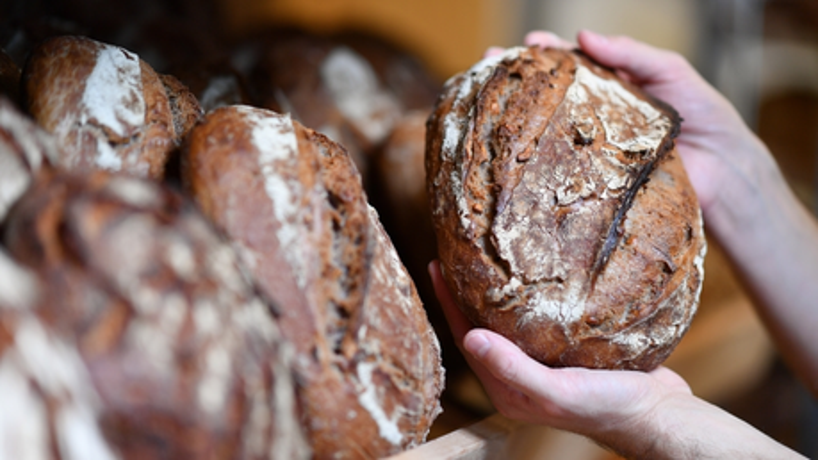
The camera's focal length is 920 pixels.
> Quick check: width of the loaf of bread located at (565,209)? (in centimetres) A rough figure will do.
17
